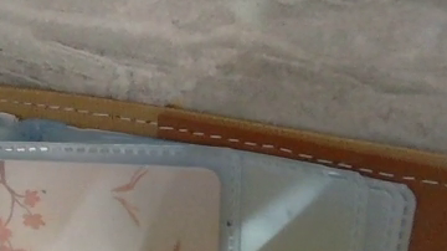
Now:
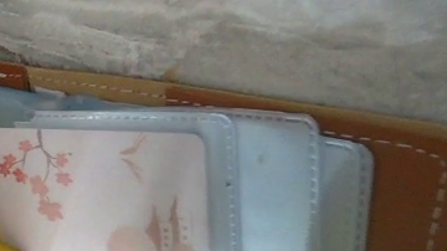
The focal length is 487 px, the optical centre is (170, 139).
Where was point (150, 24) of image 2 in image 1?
[150, 47]
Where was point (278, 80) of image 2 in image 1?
[314, 122]
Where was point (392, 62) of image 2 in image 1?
out of view
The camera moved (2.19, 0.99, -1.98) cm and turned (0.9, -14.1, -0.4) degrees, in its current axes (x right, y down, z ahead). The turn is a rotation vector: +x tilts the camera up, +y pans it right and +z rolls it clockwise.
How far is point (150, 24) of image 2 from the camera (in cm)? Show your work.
Match in image 1: (150, 47)
Lens distortion: small
With the camera's turn undone = (150, 47) rotated by (-0.9, 14.1, 0.4) degrees = (272, 53)
Shift in x = 272 − 150 = 122 px
Pixels from centre = 272 − 170 = 102 px
Depth = (focal length × move right − pixels from centre × move ahead) / shift = (487 × 2.19 − 102 × (-1.98)) / 122 = (1066.53 − (-201.96)) / 122 = 1268.49 / 122 = 10.4 cm
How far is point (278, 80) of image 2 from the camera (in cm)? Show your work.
Match in image 1: (314, 122)
Lens distortion: small
With the camera's turn undone = (314, 122) rotated by (-0.9, 14.1, 0.4) degrees = (458, 130)
Shift in x = 458 − 278 = 180 px
Pixels from centre = 458 − 170 = 288 px
Depth = (focal length × move right − pixels from centre × move ahead) / shift = (487 × 2.19 − 288 × (-1.98)) / 180 = (1066.53 − (-570.24)) / 180 = 1636.77 / 180 = 9.1 cm
